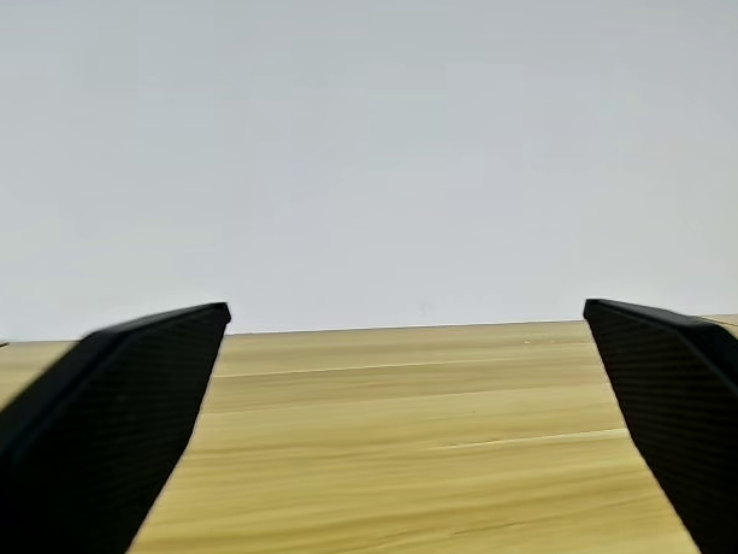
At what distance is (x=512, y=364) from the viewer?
56.4cm

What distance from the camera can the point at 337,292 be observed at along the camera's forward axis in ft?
2.247

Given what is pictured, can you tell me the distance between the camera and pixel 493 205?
682 mm

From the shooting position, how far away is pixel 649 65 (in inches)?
26.01

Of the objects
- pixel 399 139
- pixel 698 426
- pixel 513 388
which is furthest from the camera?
pixel 399 139

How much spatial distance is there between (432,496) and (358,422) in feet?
0.409

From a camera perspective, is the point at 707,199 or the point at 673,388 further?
the point at 707,199

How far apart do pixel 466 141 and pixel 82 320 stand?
2.348ft

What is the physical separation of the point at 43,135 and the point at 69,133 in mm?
32

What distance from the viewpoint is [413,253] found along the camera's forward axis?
695 mm

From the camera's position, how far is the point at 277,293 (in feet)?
2.158

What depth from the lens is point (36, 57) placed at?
1.695ft

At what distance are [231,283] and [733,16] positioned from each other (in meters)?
1.044

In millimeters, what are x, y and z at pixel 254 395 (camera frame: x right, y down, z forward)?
(-143, 148, 452)

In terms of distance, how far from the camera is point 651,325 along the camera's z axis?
0.225ft

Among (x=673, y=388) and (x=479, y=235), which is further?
(x=479, y=235)

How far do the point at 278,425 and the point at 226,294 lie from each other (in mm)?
327

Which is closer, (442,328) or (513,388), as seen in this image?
(513,388)

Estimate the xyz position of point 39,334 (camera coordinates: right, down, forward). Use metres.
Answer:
(-0.539, 0.094, 0.606)

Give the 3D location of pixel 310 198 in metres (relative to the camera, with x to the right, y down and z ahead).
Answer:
(-0.103, -0.137, 0.648)

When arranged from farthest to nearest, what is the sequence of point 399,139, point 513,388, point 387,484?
point 399,139 → point 513,388 → point 387,484

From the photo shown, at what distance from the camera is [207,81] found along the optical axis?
1.898ft

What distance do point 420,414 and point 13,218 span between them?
0.648m
